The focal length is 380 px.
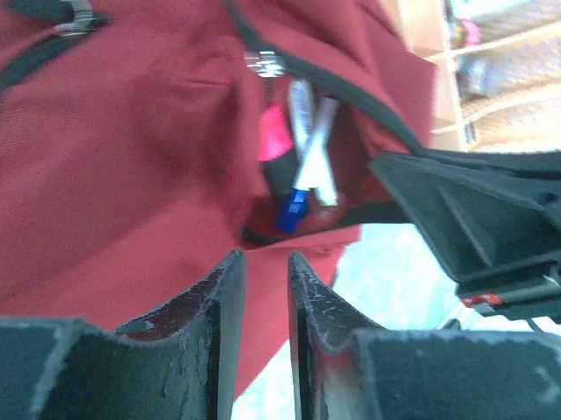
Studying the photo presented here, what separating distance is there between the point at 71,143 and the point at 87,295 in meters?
0.074

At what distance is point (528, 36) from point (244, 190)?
55.3 cm

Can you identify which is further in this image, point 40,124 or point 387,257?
point 387,257

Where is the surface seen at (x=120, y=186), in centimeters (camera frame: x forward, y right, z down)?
(19.3, -8.2, -1.2)

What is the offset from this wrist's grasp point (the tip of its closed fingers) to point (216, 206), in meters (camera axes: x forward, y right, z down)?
(0.078, -0.032, -0.021)

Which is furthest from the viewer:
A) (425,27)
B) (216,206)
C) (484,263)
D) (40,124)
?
(425,27)

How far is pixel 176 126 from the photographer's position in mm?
202

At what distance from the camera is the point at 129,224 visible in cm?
19.8

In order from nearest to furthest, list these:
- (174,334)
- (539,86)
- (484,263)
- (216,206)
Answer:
(174,334), (484,263), (216,206), (539,86)

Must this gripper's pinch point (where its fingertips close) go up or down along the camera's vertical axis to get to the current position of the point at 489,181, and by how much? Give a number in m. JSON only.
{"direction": "up", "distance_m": 0.031}

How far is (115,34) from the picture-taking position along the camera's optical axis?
0.189m

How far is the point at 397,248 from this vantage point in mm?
500

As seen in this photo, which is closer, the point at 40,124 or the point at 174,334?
the point at 174,334

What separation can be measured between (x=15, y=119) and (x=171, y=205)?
0.082 metres

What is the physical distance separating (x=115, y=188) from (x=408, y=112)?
229 millimetres

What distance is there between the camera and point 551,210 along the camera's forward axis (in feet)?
0.498

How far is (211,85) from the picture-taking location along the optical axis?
19.6 cm

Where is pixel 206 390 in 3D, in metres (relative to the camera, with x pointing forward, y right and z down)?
(0.077, -0.015, 0.037)

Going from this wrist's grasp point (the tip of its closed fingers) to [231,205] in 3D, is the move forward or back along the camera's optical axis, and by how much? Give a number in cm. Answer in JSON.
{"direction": "forward", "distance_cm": 7.9}

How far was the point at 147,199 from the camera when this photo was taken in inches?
8.03

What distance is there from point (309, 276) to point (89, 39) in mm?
162

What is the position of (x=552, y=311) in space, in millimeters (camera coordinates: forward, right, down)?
(166, 121, 45)

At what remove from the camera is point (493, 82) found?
58.2cm

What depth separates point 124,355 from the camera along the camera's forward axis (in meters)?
0.042

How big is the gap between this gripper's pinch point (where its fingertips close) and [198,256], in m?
0.088

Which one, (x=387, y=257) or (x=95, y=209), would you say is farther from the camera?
(x=387, y=257)

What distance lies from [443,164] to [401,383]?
6.70 inches
